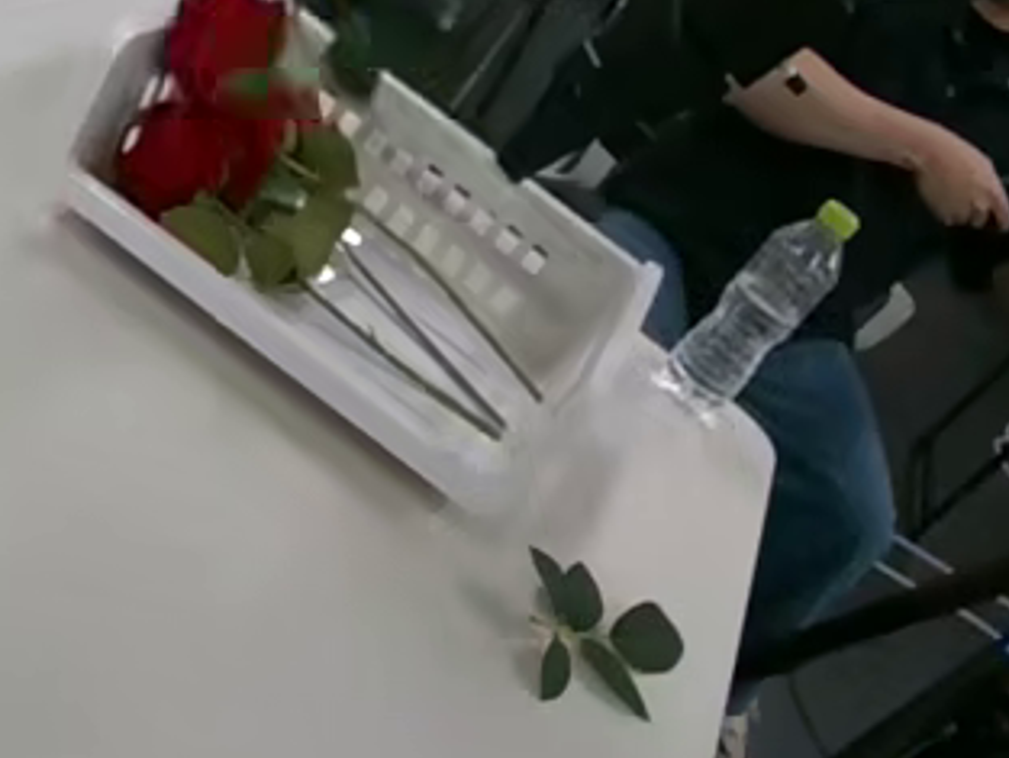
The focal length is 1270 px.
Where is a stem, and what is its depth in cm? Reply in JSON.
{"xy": [307, 288], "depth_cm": 85.3}
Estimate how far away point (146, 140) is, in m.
0.796
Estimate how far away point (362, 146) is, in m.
0.975
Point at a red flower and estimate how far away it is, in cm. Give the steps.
Location: (217, 30)
Edge pixels: (176, 21), (271, 61)
Span in pixels = sqrt((271 - 176)^2 + (61 - 21)^2) = 103 px
Real span: about 6.3 cm
Depth = focal length * real span / span in pixels = 1270 * 6.3 / 103 = 77.7 cm
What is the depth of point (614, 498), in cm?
91.0
